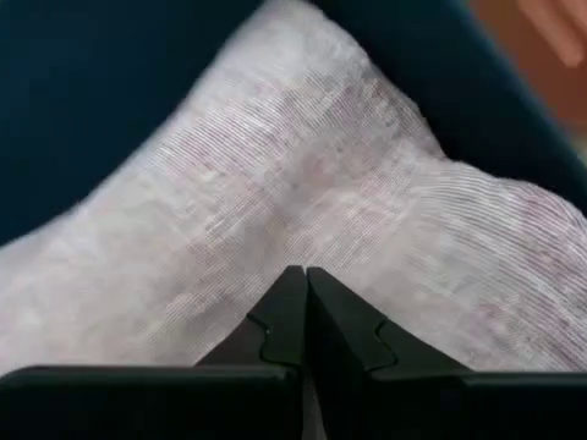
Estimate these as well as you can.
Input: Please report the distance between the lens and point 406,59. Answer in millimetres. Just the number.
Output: 137
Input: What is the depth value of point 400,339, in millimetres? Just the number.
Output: 68
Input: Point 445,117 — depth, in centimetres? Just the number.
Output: 13.8
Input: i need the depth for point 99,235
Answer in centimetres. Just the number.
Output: 12.7
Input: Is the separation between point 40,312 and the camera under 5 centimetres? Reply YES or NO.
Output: NO
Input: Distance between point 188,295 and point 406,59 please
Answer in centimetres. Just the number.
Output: 10.6
